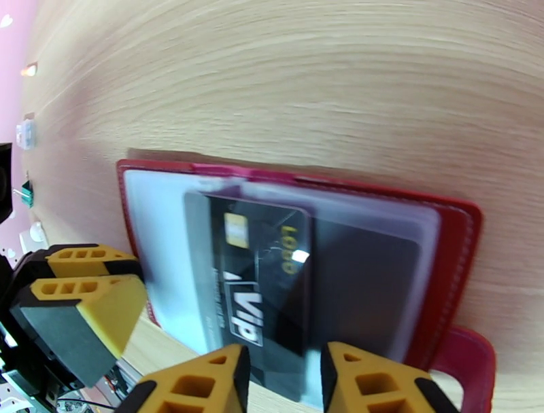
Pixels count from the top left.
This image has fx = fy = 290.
> I want the depth gap: how far behind the spot at (404, 68) is the black card at (262, 286)? No need to be exact.
~29 millimeters.
> Say the depth of the spot at (308, 55). No need to be exact.
~76 millimeters.
> Estimate the camera's range to the spot at (377, 214). No need to be exact.
~71 millimeters.
> Relative to the camera, is the spot at (226, 185) farther off than the spot at (319, 24)?
Yep.
> What's the distance to the spot at (473, 140) from the camera position? No need to be exact.
~61 millimeters.
> Determine whether the spot at (360, 369) is positioned at a distance of less than 50 millimeters from the camera.
Nope.
